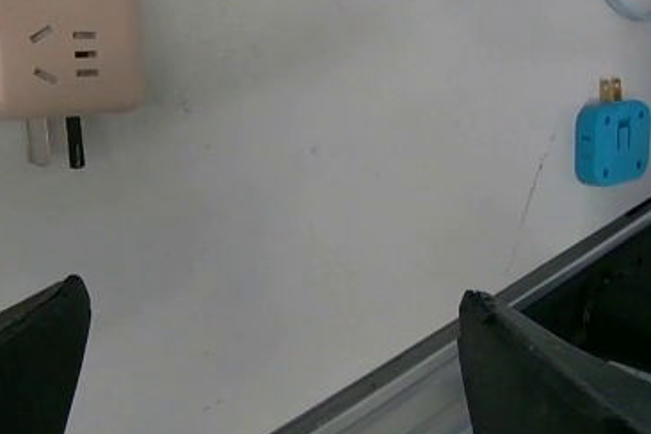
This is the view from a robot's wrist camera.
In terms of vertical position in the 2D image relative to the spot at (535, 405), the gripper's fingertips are further up.
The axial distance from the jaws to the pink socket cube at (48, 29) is 11.4 centimeters.
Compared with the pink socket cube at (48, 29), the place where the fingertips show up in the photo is lower.
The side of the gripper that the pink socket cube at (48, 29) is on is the left.
